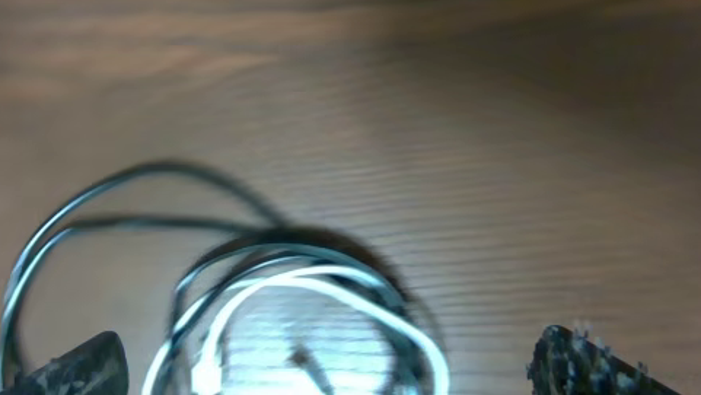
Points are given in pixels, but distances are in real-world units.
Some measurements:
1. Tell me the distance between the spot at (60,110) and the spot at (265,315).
~15.0cm
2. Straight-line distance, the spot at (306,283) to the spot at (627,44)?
~17.9cm
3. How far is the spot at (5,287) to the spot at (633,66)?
~33.0cm
